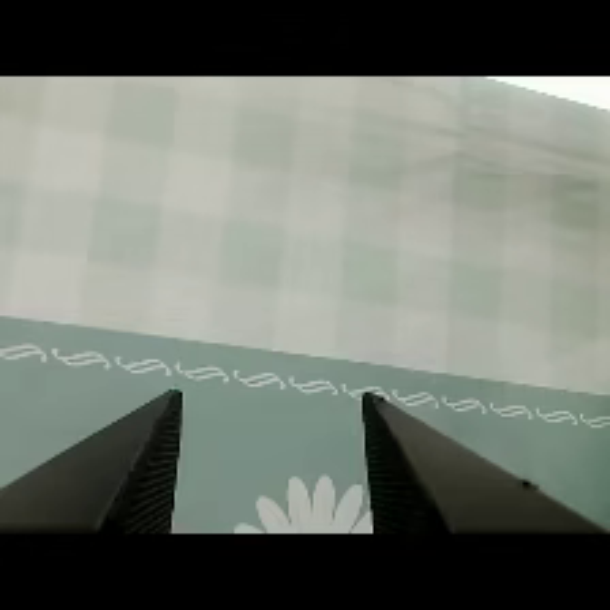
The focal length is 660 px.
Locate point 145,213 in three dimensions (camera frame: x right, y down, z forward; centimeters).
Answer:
(-8.4, -6.2, 39.7)

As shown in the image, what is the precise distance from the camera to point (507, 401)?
17.20 inches

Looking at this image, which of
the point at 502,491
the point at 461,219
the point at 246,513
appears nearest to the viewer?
the point at 502,491

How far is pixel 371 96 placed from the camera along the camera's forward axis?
450 mm

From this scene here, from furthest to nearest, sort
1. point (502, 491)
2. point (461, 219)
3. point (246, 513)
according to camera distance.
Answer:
point (461, 219), point (246, 513), point (502, 491)

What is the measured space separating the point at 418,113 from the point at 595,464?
0.889 ft

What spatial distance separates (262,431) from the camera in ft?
1.28

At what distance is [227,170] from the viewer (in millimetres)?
415

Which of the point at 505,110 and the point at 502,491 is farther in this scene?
the point at 505,110

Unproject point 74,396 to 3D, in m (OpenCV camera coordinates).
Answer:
(-0.117, 0.045, 0.367)

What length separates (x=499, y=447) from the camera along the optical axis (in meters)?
0.43

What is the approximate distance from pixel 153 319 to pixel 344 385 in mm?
124

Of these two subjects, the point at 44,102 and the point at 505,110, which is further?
the point at 505,110

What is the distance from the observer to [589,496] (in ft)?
1.44

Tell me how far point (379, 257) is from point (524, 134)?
0.15 m

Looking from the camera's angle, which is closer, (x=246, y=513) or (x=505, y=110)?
(x=246, y=513)

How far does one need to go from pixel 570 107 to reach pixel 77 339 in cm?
39.3

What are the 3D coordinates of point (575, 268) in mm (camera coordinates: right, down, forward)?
(210, -34, 470)

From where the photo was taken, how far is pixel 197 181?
1.341ft

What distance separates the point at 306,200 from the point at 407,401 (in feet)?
0.48

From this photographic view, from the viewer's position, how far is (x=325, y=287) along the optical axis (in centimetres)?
41.8

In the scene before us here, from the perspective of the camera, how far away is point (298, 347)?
40.6 cm

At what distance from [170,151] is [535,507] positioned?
369 mm
